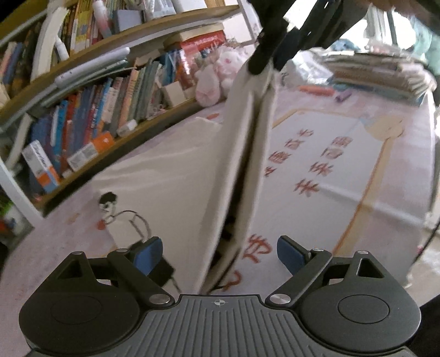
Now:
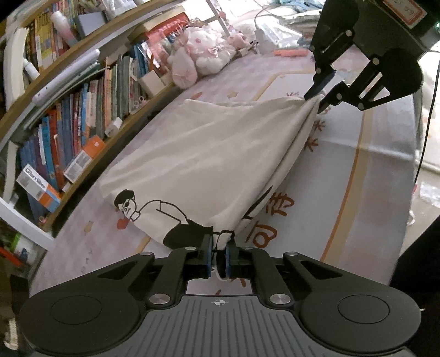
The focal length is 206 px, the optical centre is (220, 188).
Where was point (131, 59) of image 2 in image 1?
[160, 65]
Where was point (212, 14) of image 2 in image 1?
[249, 38]
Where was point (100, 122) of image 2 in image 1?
[115, 119]
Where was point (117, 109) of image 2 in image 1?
[135, 111]
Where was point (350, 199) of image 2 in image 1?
hidden
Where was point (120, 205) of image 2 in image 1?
[100, 205]
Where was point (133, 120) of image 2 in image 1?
[147, 125]
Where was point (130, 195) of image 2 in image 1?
[112, 198]
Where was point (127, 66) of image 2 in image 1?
[154, 71]
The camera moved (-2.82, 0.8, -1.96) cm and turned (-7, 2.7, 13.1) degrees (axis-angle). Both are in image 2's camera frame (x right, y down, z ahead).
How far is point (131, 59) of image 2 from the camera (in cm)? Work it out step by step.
Match in image 1: (160, 65)
Lens distortion: too large to triangulate
Estimated depth ≈ 52.2 cm
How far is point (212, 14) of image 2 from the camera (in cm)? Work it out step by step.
Match in image 1: (249, 38)
Lens distortion: too large to triangulate
Estimated depth ≈ 57.9 cm
